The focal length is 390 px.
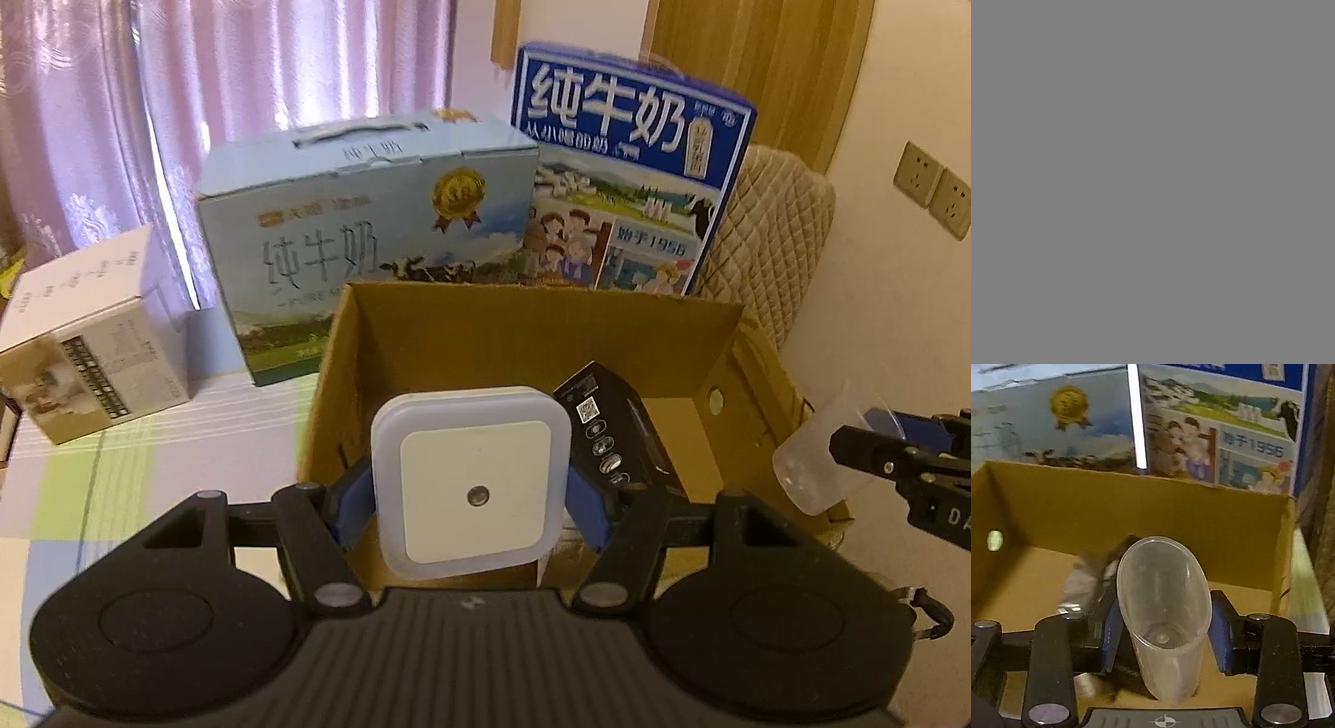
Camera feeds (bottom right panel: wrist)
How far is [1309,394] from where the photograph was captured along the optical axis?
355 millimetres

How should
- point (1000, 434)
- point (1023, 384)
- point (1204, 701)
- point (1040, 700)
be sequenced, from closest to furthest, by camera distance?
1. point (1040, 700)
2. point (1204, 701)
3. point (1023, 384)
4. point (1000, 434)

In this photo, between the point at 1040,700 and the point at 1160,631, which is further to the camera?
the point at 1160,631

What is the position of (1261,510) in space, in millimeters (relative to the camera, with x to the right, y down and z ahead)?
(97, -30, 346)

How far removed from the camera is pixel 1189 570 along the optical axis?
0.457 ft

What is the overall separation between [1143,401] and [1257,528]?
0.790 ft

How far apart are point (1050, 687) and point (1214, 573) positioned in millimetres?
364

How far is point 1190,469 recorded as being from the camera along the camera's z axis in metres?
0.514

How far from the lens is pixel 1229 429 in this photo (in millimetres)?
440

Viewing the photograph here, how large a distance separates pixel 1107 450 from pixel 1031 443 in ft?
0.310

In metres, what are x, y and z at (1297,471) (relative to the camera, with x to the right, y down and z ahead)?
(0.163, -0.082, 0.422)

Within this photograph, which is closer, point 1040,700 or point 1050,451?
point 1040,700

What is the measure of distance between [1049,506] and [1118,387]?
6.03 inches

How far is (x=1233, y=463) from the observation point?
1.535ft

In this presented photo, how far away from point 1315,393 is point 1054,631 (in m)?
0.379

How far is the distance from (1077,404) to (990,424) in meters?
0.112

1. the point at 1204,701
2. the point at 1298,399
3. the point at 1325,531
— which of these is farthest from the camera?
the point at 1325,531

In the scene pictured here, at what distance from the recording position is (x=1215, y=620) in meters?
0.119

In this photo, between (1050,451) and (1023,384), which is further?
(1050,451)

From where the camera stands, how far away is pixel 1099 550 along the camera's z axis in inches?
17.91

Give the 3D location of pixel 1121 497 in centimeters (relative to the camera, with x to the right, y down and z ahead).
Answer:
(-3.1, -4.8, 38.8)

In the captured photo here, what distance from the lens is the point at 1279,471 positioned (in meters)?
0.435

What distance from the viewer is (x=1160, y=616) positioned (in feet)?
0.472
